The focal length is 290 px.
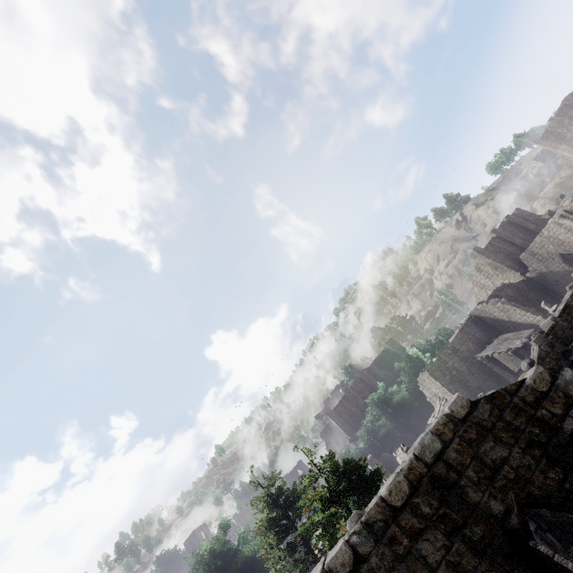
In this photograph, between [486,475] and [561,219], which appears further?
[561,219]

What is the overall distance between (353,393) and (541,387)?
49.5 meters

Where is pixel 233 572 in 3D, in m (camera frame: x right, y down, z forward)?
(-5.38, 29.39, 29.88)

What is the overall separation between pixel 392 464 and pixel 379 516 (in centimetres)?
3608

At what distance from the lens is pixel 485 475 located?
6133 mm

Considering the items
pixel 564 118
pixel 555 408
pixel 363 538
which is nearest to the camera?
pixel 363 538

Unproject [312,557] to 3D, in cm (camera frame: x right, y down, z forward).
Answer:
(175, 1760, 1892)

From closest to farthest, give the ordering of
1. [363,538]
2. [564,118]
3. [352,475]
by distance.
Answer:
[363,538]
[352,475]
[564,118]

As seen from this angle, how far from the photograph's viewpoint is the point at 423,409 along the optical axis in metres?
50.5

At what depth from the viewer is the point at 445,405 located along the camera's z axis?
7.20 metres

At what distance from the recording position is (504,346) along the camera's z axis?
2807 cm

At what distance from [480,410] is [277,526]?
58.4 feet

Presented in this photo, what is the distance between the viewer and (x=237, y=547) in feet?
102

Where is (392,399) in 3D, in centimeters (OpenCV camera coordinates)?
(1586, 1690, 4353)

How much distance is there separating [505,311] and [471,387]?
9.12 metres

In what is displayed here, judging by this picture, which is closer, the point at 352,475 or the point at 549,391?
the point at 549,391

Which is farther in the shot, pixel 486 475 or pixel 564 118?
pixel 564 118

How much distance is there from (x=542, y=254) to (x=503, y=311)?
962 centimetres

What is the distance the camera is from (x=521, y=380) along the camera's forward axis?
702 cm

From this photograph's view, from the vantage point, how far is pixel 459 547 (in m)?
5.60

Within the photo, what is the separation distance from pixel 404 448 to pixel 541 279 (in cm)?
2965

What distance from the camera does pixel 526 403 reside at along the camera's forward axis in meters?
6.75

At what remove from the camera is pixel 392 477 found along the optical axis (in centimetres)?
630
